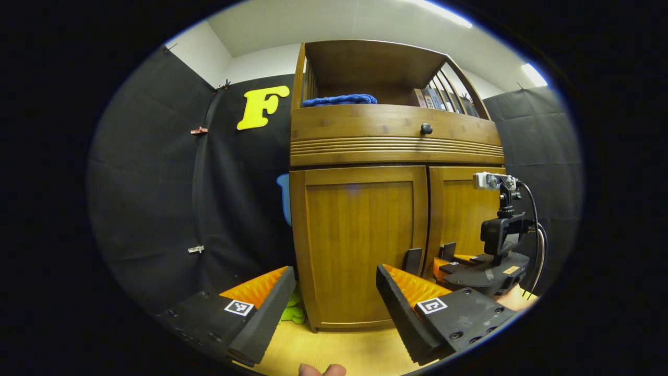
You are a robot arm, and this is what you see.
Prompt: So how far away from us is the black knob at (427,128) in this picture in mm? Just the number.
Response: 275

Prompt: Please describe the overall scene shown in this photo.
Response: A wooden cabinet with an open upper compartment, a drawer and lower doors stands in an area lined with dark fabric. A blue fabric-like item lies in the upper compartment, and a yellow letter is fixed to the backdrop on the left. Black gripper jaws with orange inner parts appear in the foreground, and a similar device is visible at the right.

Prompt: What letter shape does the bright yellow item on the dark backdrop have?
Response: The letter F

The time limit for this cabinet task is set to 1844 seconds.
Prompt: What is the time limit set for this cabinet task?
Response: 1844 seconds

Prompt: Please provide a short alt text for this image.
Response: Fisheye view of grippers facing a wooden cabinet

